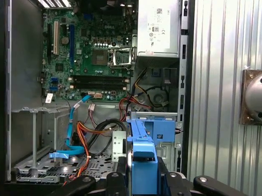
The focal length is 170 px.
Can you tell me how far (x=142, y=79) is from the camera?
0.463m

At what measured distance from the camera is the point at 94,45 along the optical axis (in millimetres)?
450

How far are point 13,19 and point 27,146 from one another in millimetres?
283

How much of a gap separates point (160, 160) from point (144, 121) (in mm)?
160

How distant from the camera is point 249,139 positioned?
480 mm

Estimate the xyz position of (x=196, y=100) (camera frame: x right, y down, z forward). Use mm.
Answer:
(191, 7, 477)

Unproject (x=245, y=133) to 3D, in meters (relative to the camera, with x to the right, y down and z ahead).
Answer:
(0.337, 0.104, 0.480)

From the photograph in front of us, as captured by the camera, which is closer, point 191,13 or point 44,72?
point 191,13

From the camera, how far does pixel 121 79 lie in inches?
17.59

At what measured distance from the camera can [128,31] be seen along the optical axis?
17.69 inches

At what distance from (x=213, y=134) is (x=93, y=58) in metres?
0.407

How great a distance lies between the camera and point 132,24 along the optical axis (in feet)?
1.469

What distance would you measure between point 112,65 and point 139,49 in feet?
0.490

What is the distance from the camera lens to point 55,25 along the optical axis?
17.17 inches

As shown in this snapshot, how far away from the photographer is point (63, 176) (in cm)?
30.7

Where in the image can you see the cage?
(162, 131)

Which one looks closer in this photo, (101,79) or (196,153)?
(101,79)
